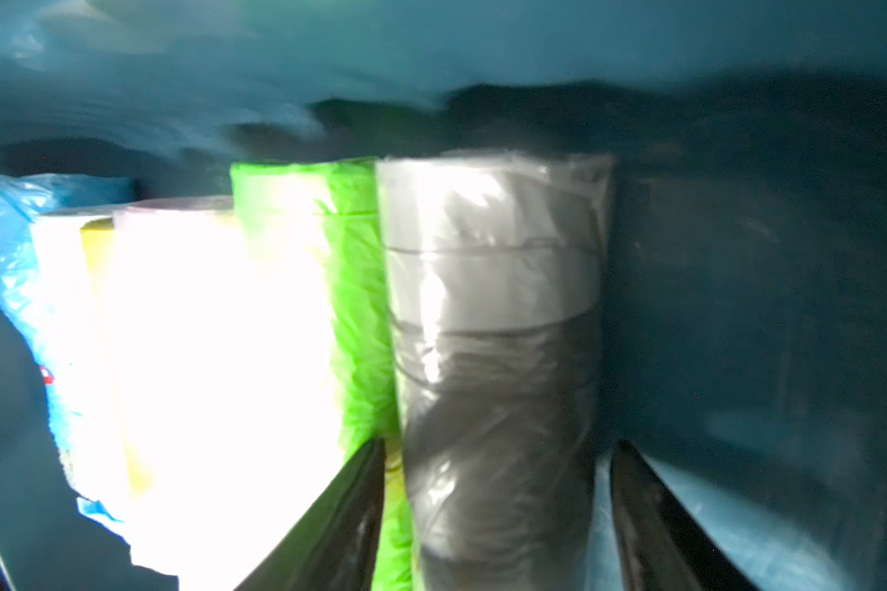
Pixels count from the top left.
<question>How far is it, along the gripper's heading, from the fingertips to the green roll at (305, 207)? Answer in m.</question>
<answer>0.009 metres</answer>
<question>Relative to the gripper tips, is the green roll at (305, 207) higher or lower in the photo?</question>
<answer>Higher</answer>
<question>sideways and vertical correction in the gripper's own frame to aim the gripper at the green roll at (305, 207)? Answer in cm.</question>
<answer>Left by 4.0 centimetres and up by 6.1 centimetres</answer>
